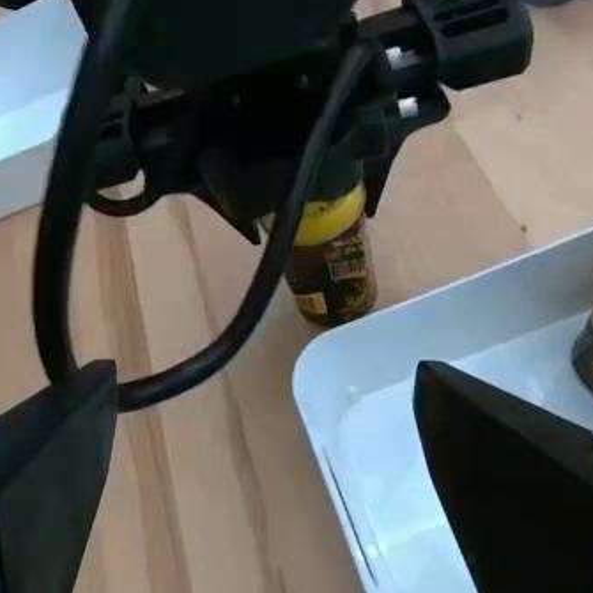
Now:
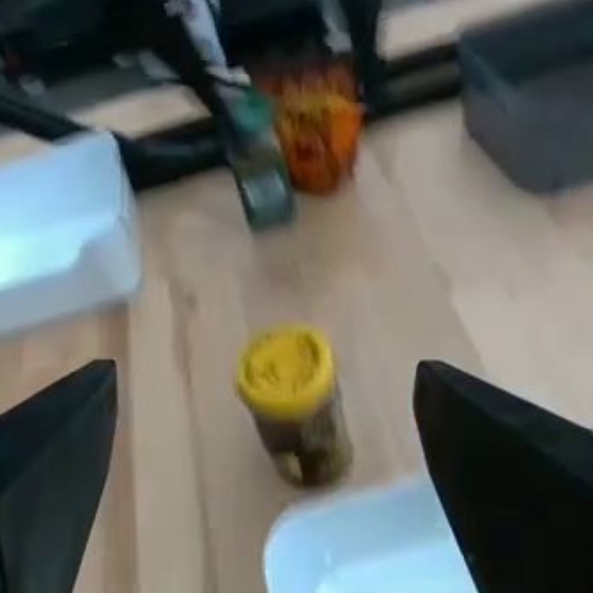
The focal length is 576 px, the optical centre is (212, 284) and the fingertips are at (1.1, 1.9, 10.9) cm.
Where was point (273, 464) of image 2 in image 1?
[297, 305]
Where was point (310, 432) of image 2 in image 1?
[337, 262]
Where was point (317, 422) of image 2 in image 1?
[343, 249]
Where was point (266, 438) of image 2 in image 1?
[290, 278]
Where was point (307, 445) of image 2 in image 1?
[333, 276]
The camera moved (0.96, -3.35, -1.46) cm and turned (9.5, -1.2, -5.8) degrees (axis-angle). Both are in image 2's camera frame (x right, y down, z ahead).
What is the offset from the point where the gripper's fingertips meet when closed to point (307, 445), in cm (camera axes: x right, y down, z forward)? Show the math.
In image 1: (333, 276)
Lens distortion: small
With the camera's turn undone = (333, 276) rotated by (-9.5, 1.2, 5.8) degrees = (343, 385)
Disparity in y = 385 - 445 = -60 px
Pixels from centre = 385 - 284 = 101 px
Depth = (focal length · move down - pixels from centre · move ahead) / disparity = (576 · (-3.35) - 101 · (-1.46)) / (-60) = (-1929.6 - (-147.46)) / (-60) = -1782.14 / (-60) = 29.7 cm
Right of the camera = (x - centre x) · depth / focal length = (307 - 212) · 29.7 / 576 = 4.9 cm
Down from the camera = (y - centre y) · depth / focal length = (445 - 284) · 29.7 / 576 = 8.3 cm
Offset = (right, down, depth) - fingertips = (4.9, 8.3, 29.7) - (1.1, 1.9, 10.9) = (3.8, 6.4, 18.8) cm
Between the fingers? no
